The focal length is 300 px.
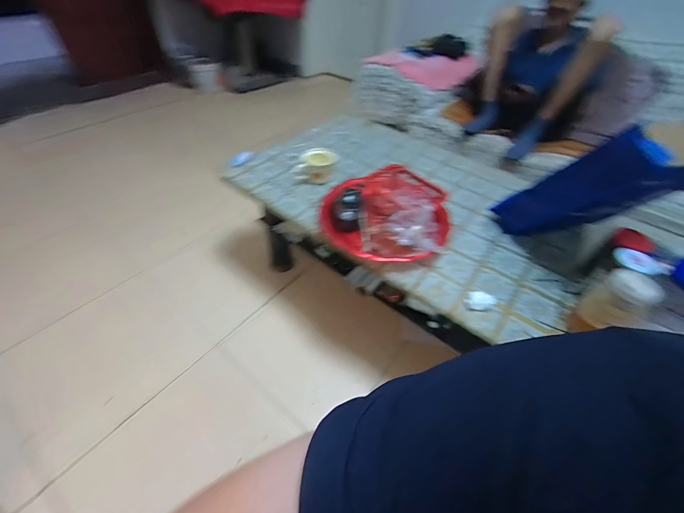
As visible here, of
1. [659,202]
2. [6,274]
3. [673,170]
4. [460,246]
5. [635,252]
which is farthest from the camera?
[6,274]

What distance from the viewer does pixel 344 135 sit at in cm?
125.4

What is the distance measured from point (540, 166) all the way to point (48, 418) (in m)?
2.020

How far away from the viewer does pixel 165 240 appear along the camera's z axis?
2.138m

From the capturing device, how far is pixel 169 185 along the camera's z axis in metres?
2.143

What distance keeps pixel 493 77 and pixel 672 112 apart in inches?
33.59

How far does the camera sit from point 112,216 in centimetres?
202.4

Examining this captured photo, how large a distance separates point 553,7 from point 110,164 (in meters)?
2.705

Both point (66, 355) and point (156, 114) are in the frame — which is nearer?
point (66, 355)

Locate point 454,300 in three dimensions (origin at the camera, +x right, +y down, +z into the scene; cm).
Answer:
(26.1, 10.1, 70.8)

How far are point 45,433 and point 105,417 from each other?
0.484ft

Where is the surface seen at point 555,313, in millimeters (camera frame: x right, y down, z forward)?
(491, 130, 702)

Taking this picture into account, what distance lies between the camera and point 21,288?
1732mm

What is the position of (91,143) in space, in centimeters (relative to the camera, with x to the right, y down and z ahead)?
(-161.1, -72.5, 195.9)

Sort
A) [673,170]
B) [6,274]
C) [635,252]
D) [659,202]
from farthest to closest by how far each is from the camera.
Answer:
1. [6,274]
2. [659,202]
3. [635,252]
4. [673,170]

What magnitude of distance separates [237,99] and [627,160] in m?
2.292

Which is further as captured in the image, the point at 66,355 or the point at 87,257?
the point at 87,257

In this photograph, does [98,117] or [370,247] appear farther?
[98,117]

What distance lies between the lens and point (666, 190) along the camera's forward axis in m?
0.629

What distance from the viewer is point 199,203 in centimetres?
219.8

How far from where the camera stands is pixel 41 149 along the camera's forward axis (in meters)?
1.867

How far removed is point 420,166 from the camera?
3.893 ft

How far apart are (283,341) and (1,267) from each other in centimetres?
179.8
